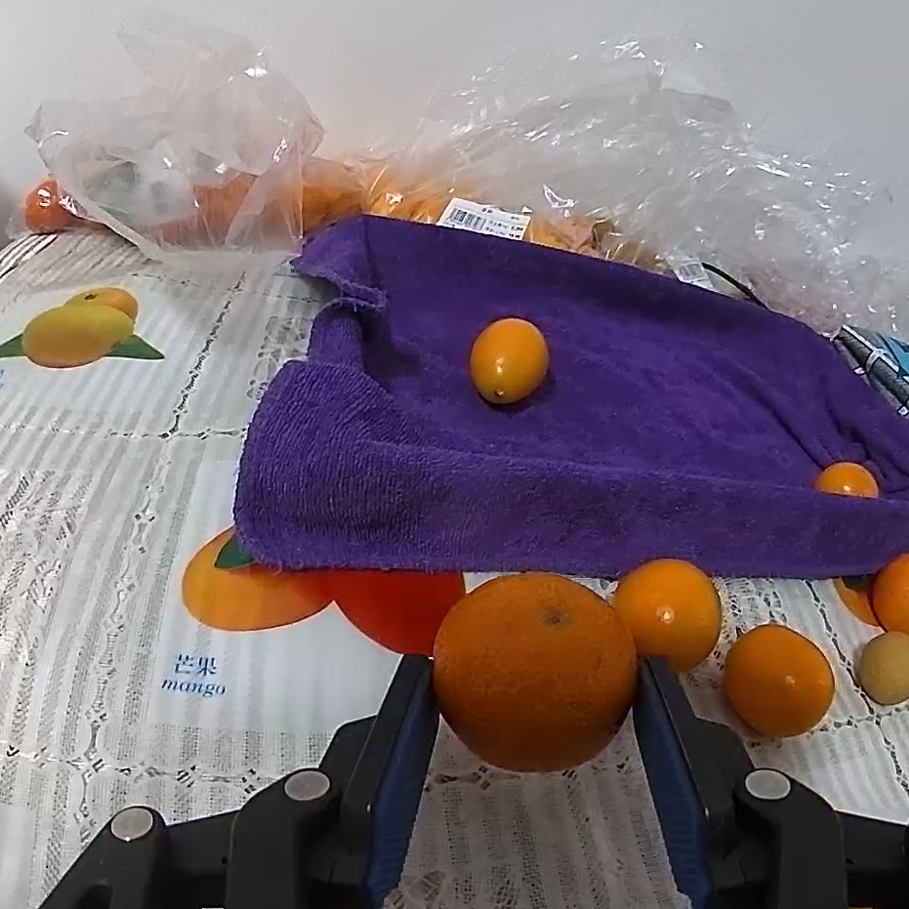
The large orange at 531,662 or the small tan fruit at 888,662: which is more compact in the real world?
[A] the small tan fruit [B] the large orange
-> [A]
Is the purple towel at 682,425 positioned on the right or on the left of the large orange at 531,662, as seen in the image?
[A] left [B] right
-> [B]
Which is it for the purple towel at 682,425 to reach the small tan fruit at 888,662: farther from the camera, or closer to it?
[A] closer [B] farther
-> [A]
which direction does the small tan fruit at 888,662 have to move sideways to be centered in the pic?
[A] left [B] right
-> [A]
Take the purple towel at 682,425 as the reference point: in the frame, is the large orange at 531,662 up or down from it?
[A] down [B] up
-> [A]
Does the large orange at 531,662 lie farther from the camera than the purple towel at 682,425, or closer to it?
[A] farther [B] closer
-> [B]
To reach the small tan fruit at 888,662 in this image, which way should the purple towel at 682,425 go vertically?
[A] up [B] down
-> [B]
